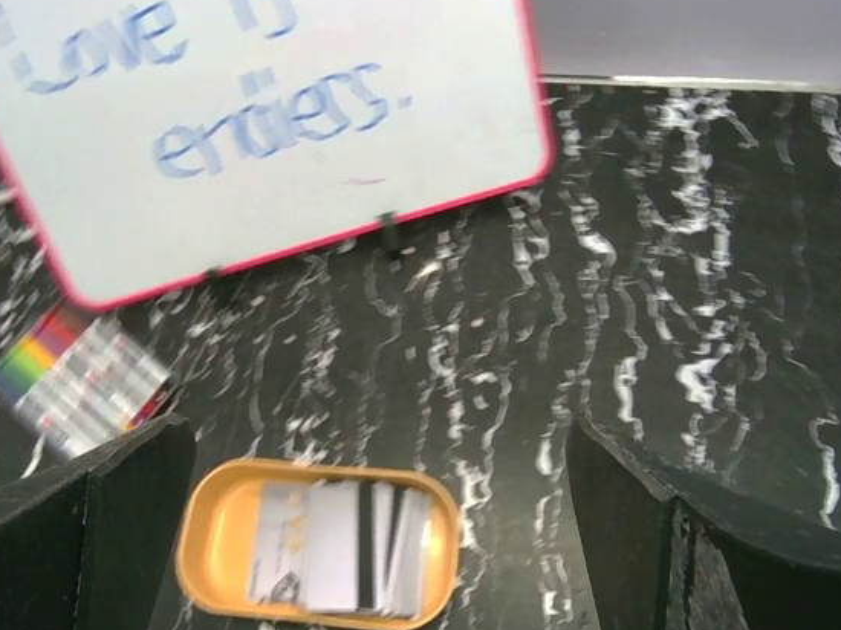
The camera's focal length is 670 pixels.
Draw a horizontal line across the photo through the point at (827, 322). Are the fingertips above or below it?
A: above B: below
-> B
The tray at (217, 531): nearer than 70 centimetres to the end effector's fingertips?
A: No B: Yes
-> B
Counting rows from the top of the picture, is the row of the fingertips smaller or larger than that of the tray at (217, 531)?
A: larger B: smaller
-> B
